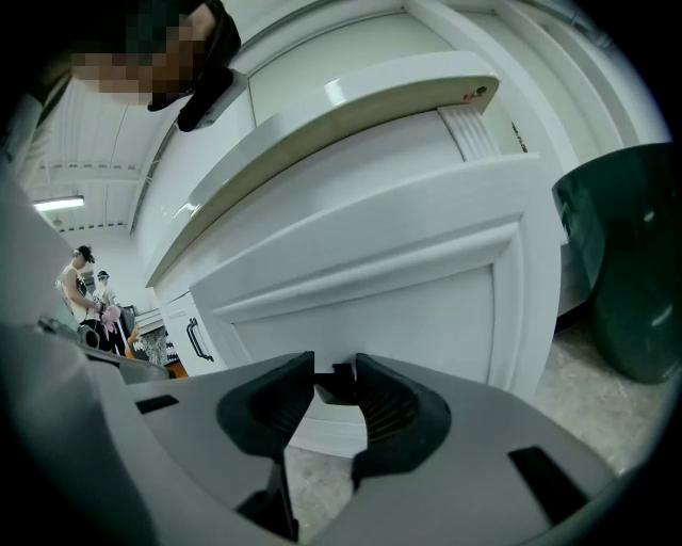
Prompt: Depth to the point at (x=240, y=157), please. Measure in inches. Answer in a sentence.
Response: The estimated depth of the point at (x=240, y=157) from the camera is 5.8 in.

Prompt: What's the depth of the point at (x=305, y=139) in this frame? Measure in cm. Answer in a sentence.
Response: The range from the camera to the point at (x=305, y=139) is 13.9 cm.

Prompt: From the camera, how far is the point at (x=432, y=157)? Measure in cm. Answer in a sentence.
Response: The range from the camera to the point at (x=432, y=157) is 12.8 cm.

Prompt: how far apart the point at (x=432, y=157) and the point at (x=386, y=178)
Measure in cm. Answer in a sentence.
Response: The estimated distance from the point at (x=386, y=178) to the point at (x=432, y=157) is 5.4 cm.

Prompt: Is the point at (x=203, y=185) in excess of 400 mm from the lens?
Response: No.

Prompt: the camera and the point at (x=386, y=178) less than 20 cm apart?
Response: Yes.

